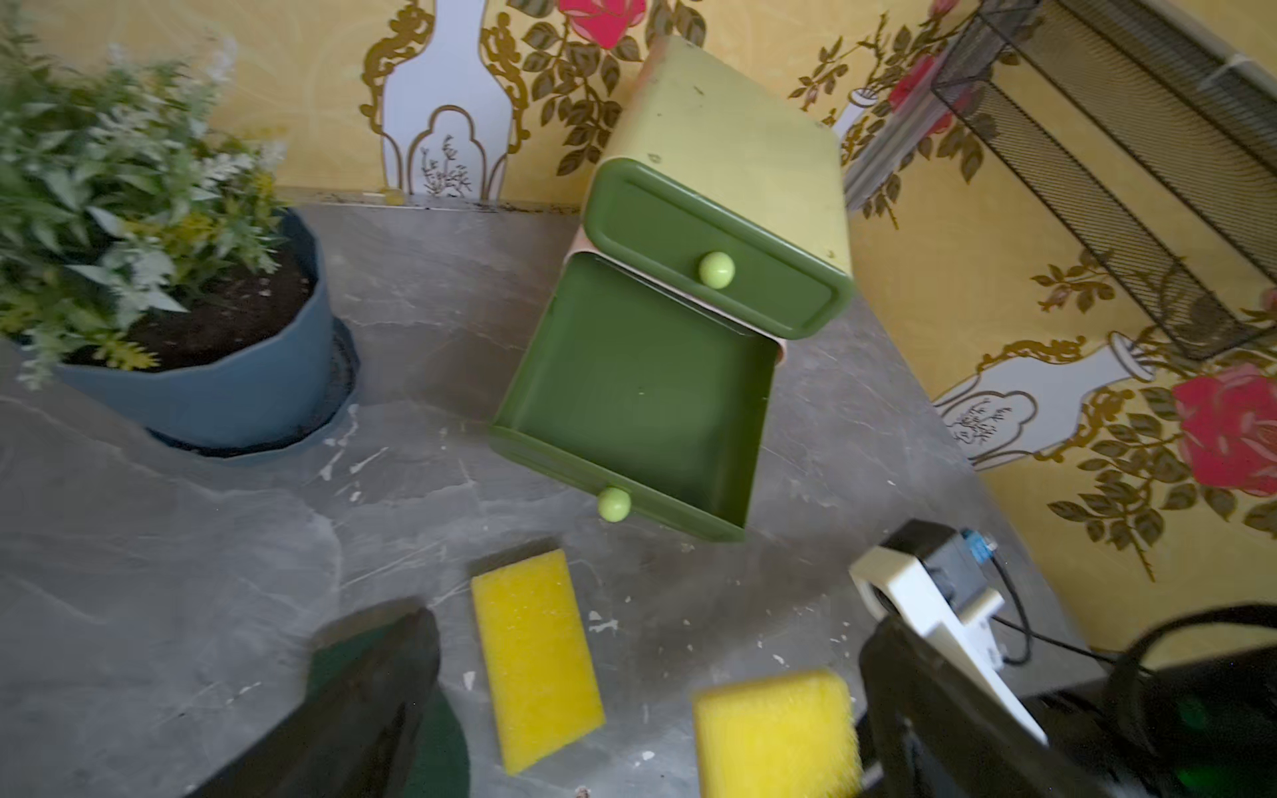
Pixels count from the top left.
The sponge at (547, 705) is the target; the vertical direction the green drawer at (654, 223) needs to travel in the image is down.
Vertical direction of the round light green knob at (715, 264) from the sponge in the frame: up
